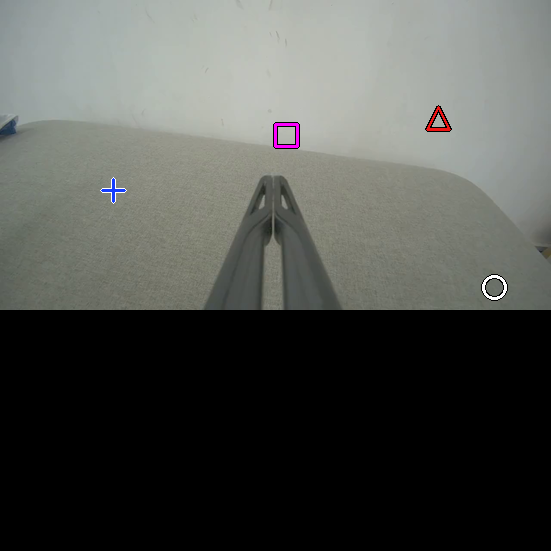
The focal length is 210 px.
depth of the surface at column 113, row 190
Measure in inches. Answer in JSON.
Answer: {"value_in": 11.6}
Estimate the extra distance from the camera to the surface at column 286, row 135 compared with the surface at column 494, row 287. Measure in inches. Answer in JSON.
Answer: {"value_in": 12.7}
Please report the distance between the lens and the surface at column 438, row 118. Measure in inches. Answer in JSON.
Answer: {"value_in": 18.0}
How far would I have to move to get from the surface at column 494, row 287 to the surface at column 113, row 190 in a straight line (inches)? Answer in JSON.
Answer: {"value_in": 19.3}
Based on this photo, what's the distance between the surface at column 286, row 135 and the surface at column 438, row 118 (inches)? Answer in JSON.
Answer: {"value_in": 13.4}
